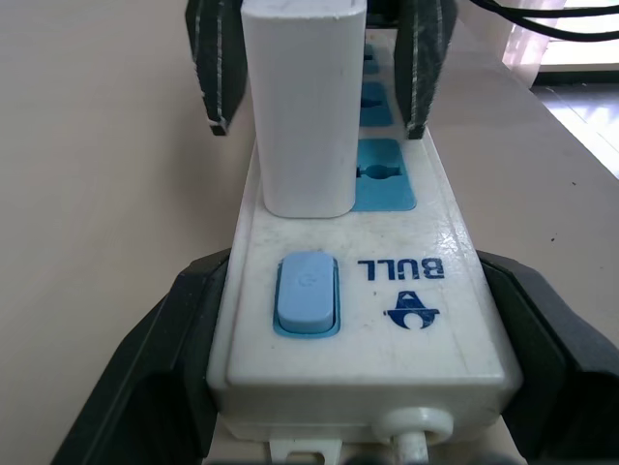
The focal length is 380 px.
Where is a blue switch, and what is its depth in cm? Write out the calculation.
Position in the image: (307, 291)
Edge pixels: (276, 293), (335, 293)
Span in the image = 335 - 276 = 59 px
Real span ≈ 1.2 cm
Depth = focal length · real span / span in the image = 380 · 1.2 / 59 = 7.7 cm
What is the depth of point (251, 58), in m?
0.074
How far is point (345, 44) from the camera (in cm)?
7.0
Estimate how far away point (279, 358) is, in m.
0.068
